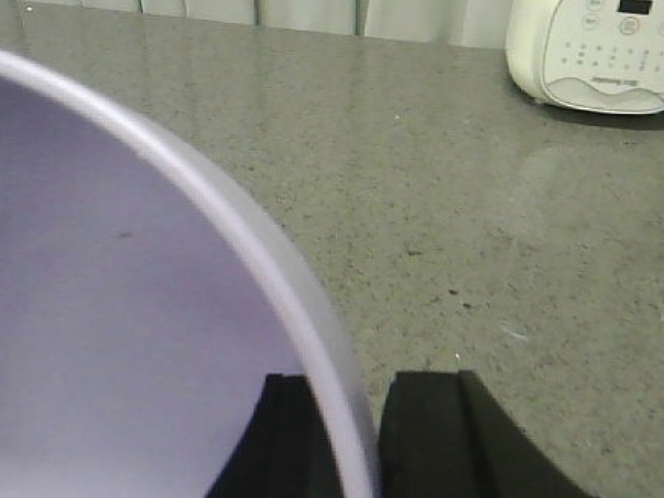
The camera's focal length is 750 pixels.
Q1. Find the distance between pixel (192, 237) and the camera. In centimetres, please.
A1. 14.2 cm

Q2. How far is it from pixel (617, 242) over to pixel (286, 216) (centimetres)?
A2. 28.0 cm

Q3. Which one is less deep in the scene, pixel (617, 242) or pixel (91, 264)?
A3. pixel (91, 264)

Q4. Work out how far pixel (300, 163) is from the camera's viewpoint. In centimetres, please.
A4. 71.4 cm

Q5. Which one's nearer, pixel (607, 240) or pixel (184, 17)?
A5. pixel (607, 240)

